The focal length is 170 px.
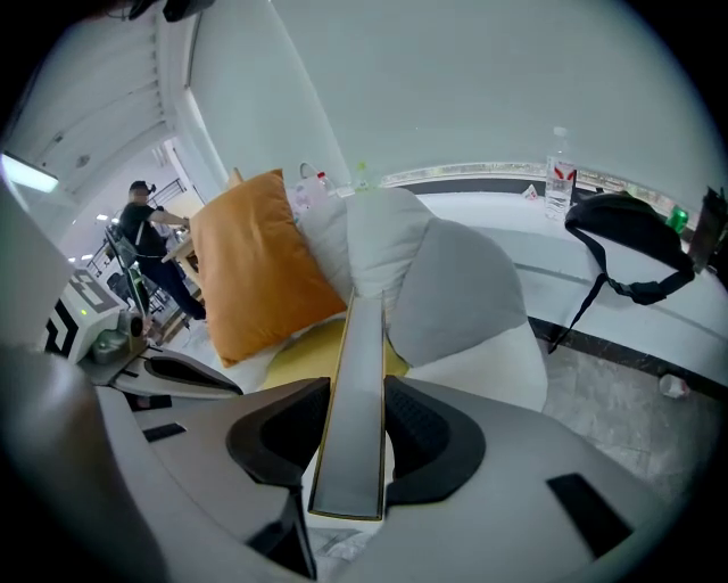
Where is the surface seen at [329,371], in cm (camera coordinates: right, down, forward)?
(-7.8, 19.7, 38.9)

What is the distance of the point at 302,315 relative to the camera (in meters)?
0.419

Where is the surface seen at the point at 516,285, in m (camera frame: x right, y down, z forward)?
(0.255, -0.008, 0.228)

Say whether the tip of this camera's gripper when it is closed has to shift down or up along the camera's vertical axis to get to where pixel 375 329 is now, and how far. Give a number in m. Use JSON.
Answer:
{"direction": "up", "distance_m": 0.024}

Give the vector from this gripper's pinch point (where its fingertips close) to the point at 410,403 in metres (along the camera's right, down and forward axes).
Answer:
(0.032, 0.005, -0.030)

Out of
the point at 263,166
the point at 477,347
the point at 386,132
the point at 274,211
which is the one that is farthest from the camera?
the point at 263,166

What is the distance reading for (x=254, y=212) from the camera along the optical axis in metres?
0.396

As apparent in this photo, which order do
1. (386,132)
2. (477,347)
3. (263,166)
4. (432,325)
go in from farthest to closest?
(263,166) > (386,132) > (432,325) > (477,347)

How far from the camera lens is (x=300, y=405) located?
0.075 m

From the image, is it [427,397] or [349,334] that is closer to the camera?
[427,397]

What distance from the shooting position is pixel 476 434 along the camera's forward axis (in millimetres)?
44

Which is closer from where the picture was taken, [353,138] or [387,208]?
[387,208]

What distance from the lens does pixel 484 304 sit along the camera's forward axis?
24.4 centimetres

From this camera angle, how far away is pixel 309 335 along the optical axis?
0.518 meters

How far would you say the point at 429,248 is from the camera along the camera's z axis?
0.336 meters

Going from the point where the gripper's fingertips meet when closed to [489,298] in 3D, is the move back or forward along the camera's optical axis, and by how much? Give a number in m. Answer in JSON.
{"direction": "forward", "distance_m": 0.133}

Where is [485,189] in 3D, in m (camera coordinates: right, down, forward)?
(0.460, -0.375, 0.509)

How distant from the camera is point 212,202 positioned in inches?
16.04

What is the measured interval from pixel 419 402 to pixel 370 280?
0.368 meters

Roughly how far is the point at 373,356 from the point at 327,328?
431mm

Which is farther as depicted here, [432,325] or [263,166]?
[263,166]

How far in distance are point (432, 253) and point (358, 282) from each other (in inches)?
8.24

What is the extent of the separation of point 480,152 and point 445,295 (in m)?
0.501

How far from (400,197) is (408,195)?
22 mm

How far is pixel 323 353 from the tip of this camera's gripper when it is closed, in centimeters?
36.3

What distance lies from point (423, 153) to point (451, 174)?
0.129 meters

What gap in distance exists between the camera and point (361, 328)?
125 mm
